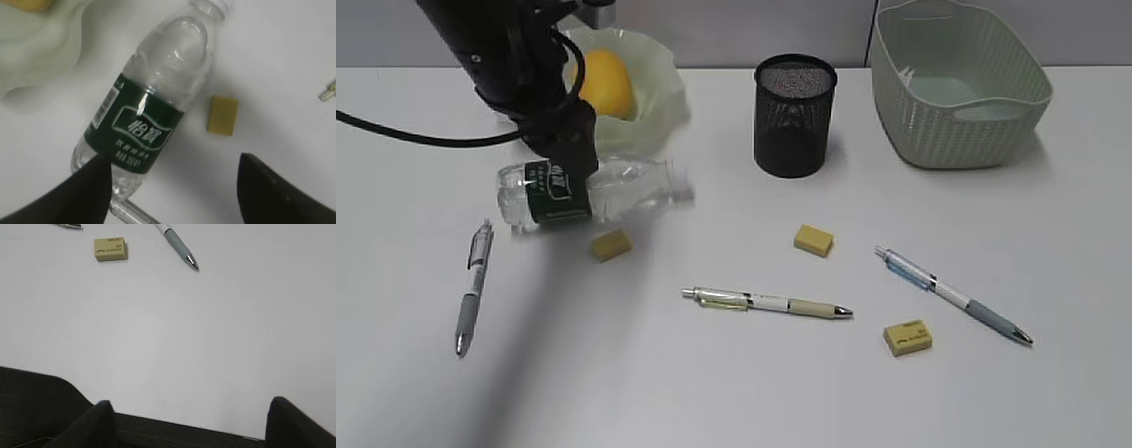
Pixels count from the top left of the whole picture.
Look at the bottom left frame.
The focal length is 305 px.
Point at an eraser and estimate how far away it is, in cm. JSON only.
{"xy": [111, 249], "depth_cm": 32.8}
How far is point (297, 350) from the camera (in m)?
0.31
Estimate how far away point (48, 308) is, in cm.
32.3
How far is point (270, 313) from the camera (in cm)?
32.0
